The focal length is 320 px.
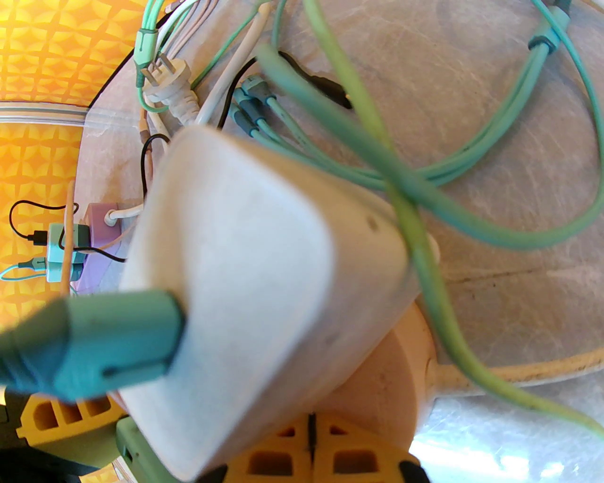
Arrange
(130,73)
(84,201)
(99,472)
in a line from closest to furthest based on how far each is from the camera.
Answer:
(130,73) → (84,201) → (99,472)

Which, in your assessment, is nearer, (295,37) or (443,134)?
(443,134)

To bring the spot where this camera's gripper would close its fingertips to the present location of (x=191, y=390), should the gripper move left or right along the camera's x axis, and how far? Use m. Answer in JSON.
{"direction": "left", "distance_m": 0.020}

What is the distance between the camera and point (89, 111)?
0.412m

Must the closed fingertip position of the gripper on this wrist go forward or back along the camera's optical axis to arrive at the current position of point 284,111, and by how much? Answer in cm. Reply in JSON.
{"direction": "forward", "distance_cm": 3.5}

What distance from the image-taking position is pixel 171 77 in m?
0.153

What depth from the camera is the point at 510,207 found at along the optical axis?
8.2 cm

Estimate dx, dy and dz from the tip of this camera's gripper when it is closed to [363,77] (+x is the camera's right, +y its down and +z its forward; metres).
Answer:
(0.021, -0.122, 0.019)

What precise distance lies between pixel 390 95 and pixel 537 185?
6.2 cm

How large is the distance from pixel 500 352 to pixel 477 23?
0.389 feet

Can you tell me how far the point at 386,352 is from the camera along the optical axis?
0.076m

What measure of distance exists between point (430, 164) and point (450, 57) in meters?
0.046

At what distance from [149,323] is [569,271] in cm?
10.7

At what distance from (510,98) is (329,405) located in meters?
0.109

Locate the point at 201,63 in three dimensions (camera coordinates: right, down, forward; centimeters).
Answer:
(-7.2, -13.6, 17.8)

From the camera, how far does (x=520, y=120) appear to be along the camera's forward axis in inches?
2.97

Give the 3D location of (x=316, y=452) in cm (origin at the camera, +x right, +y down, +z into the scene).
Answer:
(0.3, 4.6, 6.6)

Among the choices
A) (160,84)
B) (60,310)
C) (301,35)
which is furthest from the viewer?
(160,84)

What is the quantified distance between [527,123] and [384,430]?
0.339ft

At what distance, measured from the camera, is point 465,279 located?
0.092 meters

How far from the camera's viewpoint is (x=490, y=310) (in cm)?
8.7

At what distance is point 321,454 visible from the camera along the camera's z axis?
0.064 metres

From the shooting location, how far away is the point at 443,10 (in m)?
0.084

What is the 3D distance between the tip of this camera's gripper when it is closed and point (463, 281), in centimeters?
6.4

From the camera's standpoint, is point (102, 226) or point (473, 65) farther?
point (102, 226)

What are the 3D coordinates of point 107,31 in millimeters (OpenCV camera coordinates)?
(-247, -284, 244)
